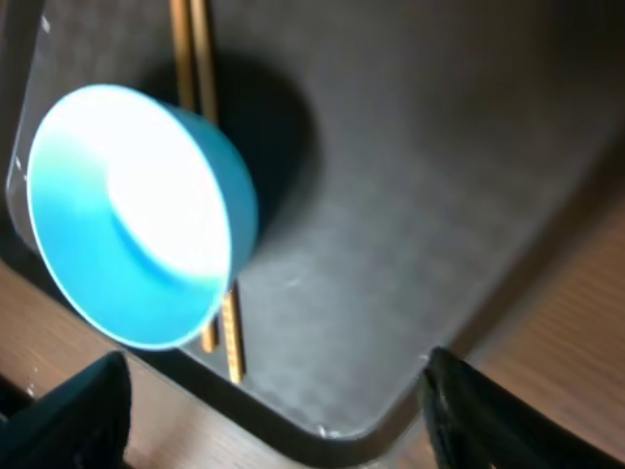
Where does the bowl @ (138, 214) sit laterally compared with the fingertips? A rough figure will do. Spell it out. Eight centimetres left
Tell me the along-axis distance from the gripper's tips to the bowl @ (138, 214). A rough figure will do. Spell it out. Fifteen centimetres
